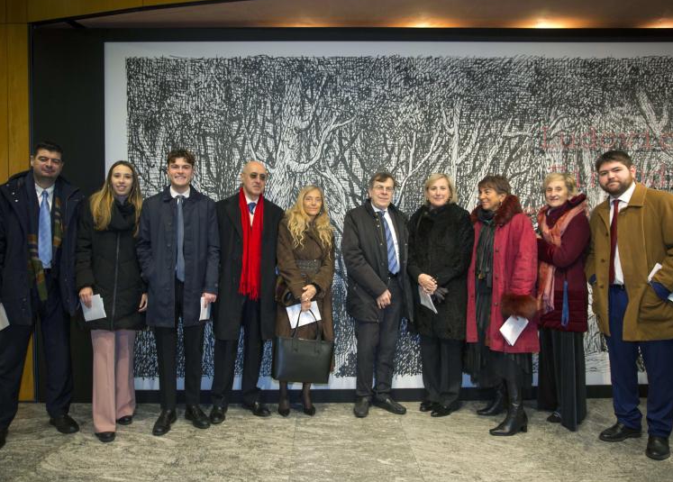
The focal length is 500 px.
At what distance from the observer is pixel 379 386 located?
149 inches

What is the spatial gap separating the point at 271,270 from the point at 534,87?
2633 mm

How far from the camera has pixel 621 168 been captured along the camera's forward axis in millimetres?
3086

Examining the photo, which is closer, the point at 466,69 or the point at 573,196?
the point at 573,196

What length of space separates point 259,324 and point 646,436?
270 centimetres

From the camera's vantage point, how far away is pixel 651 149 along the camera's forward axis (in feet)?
13.7

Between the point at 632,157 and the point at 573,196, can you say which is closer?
the point at 573,196

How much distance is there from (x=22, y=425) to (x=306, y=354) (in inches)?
79.6

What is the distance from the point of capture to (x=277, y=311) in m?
3.62

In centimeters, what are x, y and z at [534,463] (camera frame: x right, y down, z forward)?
(114, 128, 286)

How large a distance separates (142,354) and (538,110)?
3.81m

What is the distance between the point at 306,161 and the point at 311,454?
221 cm

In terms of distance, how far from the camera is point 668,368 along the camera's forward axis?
302cm

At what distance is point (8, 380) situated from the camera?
10.1 feet

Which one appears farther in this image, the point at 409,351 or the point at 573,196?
the point at 409,351

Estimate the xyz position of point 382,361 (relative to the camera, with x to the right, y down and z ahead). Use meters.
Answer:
(0.35, 0.91, 3.75)

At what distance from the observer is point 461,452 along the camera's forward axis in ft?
9.87

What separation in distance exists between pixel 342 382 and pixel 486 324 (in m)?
1.29

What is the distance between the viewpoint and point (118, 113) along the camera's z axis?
396 cm

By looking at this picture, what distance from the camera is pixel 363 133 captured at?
4075 millimetres

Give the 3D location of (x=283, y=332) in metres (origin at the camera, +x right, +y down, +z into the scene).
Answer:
(-0.38, 0.66, 3.57)
